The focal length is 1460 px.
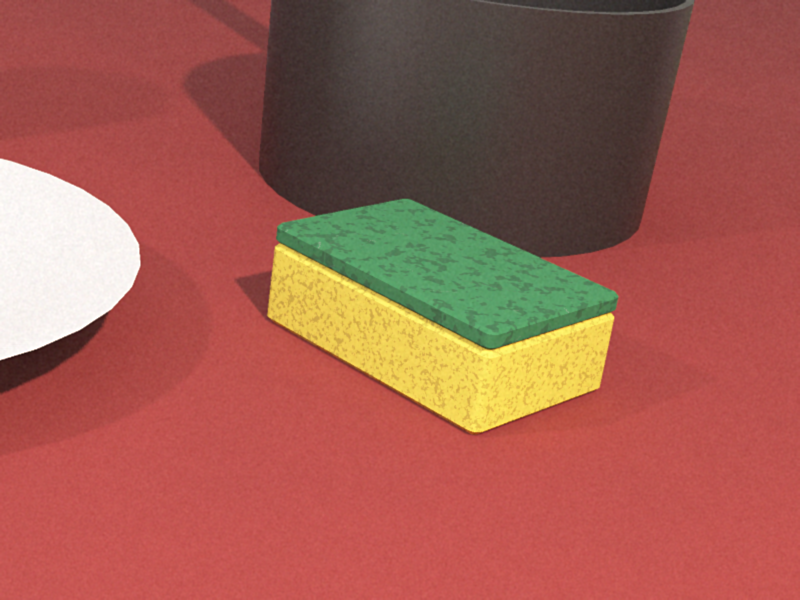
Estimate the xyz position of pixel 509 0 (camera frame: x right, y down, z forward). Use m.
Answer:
(0.051, -0.138, 0.675)

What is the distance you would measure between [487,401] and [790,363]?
13.8cm

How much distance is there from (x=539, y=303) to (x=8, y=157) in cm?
25.8

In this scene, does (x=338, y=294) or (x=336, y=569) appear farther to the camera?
(x=338, y=294)

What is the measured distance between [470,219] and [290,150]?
0.08 m

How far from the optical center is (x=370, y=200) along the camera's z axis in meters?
0.55

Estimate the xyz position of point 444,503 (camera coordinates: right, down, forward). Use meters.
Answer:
(0.012, 0.053, 0.378)

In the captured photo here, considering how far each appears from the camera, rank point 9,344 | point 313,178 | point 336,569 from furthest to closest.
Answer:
point 313,178
point 9,344
point 336,569

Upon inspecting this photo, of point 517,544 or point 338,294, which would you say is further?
point 338,294

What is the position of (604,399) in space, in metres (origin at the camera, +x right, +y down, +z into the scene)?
(0.063, 0.031, 0.450)

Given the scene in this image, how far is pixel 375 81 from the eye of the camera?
53.4 cm

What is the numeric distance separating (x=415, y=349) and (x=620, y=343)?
98 mm

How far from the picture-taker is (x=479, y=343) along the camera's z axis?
40.5 centimetres

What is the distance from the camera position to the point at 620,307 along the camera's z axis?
1.714 ft

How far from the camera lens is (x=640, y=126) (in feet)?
1.84

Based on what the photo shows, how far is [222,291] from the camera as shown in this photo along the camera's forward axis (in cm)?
48.7

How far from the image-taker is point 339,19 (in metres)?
0.54

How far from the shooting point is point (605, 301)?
1.431 feet

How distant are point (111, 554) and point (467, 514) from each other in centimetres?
9.2

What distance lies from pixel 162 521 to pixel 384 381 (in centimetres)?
10.2

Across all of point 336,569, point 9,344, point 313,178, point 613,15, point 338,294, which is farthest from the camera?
point 313,178

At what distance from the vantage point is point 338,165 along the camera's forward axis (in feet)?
1.82
